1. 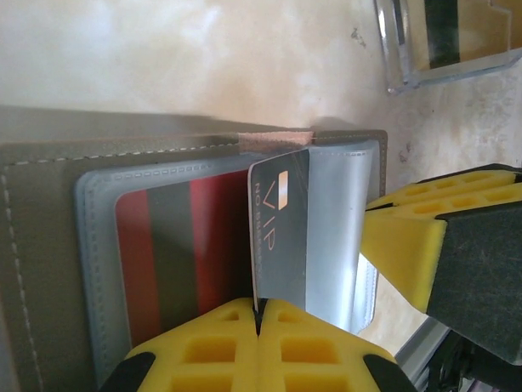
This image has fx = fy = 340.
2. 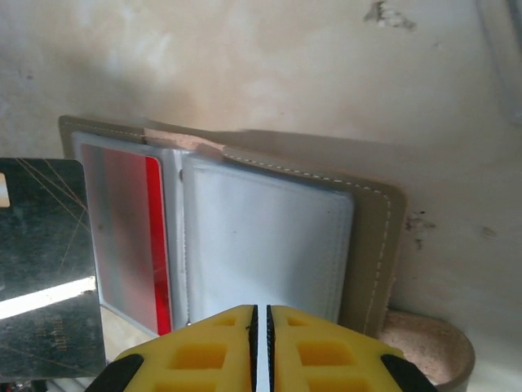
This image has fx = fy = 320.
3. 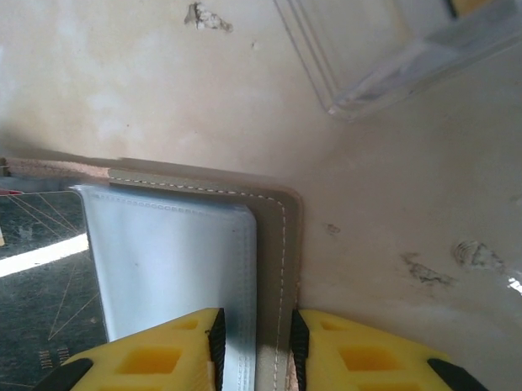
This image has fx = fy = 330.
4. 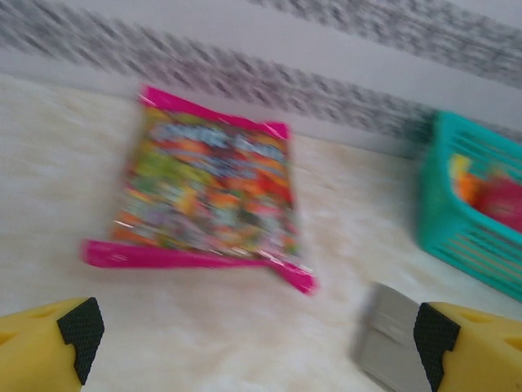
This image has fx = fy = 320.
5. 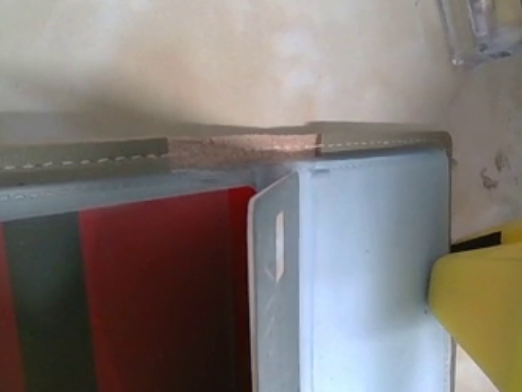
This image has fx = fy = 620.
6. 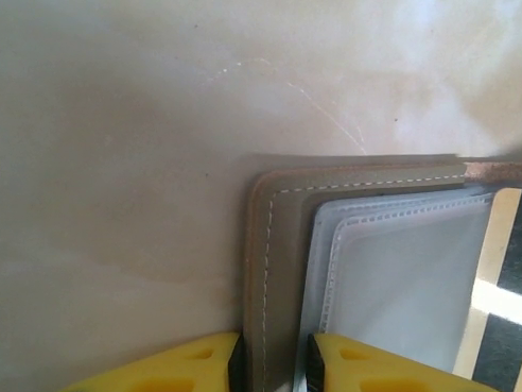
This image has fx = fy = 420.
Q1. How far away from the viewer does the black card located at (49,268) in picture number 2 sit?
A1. 109 mm

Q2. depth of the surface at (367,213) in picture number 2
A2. 91 mm

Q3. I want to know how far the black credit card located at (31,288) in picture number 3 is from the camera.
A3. 108 mm

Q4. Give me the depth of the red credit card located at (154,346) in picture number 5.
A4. 106 mm

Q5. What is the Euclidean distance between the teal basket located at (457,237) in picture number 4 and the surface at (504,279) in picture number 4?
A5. 94 mm

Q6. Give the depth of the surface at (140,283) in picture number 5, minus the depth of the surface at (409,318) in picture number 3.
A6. 23 mm

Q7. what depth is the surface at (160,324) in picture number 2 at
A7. 146 mm

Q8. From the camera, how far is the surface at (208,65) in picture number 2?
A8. 109 mm

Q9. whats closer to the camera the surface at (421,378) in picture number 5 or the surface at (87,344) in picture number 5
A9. The surface at (87,344) in picture number 5

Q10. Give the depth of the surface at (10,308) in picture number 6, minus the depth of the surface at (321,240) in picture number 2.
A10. -26 mm

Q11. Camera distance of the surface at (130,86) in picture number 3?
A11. 91 mm

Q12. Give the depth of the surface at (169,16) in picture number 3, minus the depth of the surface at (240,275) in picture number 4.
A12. -247 mm

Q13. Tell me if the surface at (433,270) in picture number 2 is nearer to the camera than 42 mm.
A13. No

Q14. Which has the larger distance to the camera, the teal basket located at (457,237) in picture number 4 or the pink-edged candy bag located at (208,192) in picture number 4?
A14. The teal basket

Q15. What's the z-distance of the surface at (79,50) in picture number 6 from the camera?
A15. 61 mm

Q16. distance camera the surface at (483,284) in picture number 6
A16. 113 mm

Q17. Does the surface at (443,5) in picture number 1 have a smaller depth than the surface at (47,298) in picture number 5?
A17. No

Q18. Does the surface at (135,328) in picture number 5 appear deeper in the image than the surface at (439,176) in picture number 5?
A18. No

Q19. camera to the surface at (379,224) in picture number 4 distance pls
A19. 445 mm

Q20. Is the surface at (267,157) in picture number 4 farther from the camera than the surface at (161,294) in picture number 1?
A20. Yes

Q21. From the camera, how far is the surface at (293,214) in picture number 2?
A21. 97 mm

